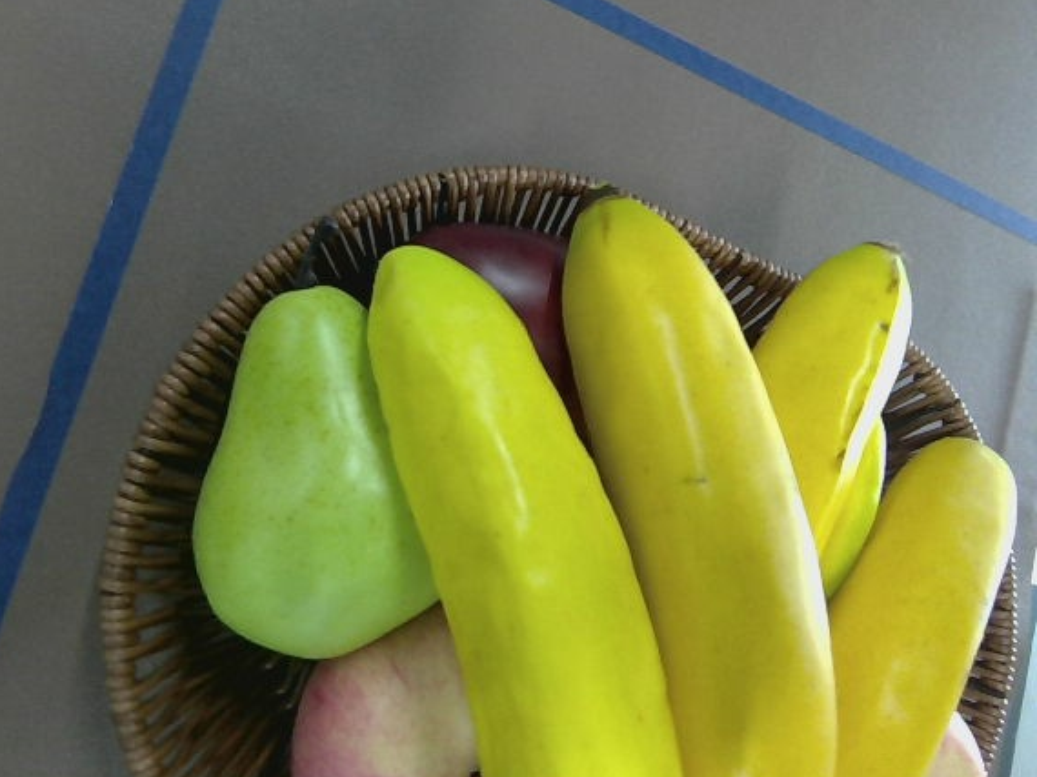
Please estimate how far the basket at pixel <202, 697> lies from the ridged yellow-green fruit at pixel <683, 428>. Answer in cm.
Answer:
15 cm
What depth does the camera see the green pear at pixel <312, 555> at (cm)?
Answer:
19 cm
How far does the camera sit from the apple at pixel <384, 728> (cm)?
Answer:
20 cm
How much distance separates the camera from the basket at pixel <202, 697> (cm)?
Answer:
23 cm
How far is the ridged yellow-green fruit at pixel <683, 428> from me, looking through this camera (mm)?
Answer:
181 mm
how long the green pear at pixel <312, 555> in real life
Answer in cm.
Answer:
8 cm
